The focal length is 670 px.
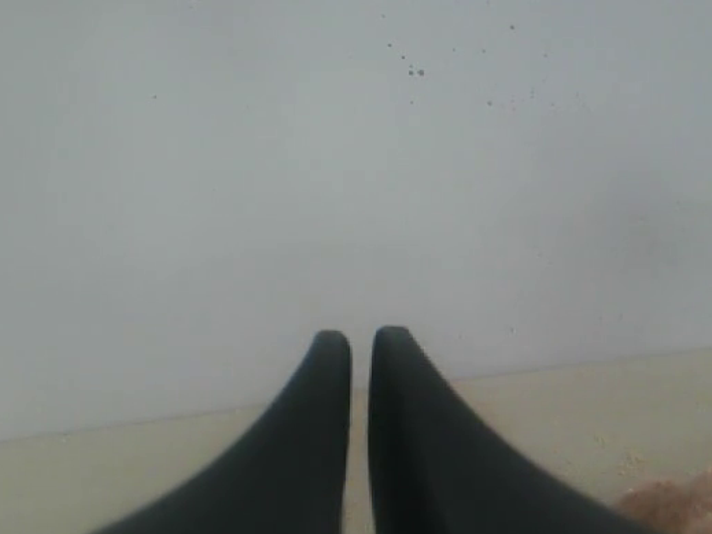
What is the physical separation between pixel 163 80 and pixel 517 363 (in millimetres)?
448

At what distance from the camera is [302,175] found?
2.077 feet

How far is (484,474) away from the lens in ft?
0.25

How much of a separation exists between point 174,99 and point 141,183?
0.279 ft

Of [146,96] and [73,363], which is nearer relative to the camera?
[146,96]

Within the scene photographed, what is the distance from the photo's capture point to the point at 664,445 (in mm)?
555

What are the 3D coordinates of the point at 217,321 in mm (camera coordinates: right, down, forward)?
(-139, 55, 683)

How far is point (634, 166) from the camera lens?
64.8 centimetres

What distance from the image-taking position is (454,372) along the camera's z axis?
714 mm

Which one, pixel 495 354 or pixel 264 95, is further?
pixel 495 354

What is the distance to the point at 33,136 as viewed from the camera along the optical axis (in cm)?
61.1

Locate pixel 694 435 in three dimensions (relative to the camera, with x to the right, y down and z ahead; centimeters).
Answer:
(27.6, 13.7, 56.1)

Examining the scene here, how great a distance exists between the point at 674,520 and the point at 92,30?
0.56 metres

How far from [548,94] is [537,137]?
0.04 metres

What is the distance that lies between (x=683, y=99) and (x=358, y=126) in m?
0.31

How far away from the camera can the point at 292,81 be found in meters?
0.60

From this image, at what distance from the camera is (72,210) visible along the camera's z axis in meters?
0.64

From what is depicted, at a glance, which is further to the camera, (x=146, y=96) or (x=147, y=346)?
(x=147, y=346)

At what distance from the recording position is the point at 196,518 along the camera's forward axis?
6.7 cm

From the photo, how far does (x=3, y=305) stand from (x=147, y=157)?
20.8cm

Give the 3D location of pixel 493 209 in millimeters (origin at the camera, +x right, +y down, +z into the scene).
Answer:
(134, -56, 654)
